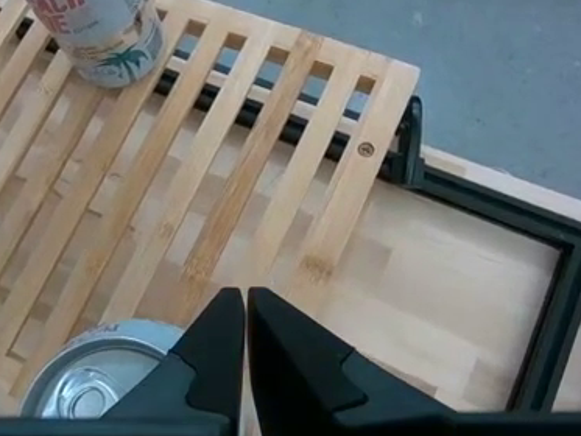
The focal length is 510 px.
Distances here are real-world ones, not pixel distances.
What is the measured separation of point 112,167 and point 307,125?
115 mm

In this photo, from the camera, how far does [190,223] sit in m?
0.284

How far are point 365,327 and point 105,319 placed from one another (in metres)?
0.229

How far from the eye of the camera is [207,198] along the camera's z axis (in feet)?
0.954

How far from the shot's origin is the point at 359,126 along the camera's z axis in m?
0.282

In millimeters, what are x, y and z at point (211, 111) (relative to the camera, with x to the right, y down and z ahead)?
(-46, -60, 285)

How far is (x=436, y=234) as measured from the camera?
0.437m

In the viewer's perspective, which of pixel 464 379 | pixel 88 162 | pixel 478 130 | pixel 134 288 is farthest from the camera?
pixel 478 130

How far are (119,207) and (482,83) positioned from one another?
1329mm

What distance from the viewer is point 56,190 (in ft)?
0.916

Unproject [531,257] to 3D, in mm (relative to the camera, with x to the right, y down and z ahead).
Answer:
(186, 32, 432)

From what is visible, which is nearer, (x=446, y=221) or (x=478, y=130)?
(x=446, y=221)

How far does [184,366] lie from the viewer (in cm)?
6.8

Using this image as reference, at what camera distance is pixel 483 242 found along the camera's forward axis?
1.428 feet

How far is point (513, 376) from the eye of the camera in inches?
16.06

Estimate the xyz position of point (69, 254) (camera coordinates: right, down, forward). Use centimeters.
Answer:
(-12.4, 2.1, 26.8)

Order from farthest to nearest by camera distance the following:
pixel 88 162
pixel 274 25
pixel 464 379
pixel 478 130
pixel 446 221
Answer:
pixel 478 130, pixel 446 221, pixel 464 379, pixel 274 25, pixel 88 162

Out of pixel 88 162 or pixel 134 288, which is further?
pixel 88 162

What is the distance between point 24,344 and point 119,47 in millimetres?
166

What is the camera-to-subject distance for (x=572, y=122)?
1.384 m

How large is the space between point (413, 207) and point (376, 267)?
59 mm

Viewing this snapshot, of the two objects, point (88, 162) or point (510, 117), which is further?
point (510, 117)

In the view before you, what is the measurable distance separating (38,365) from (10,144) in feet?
0.428
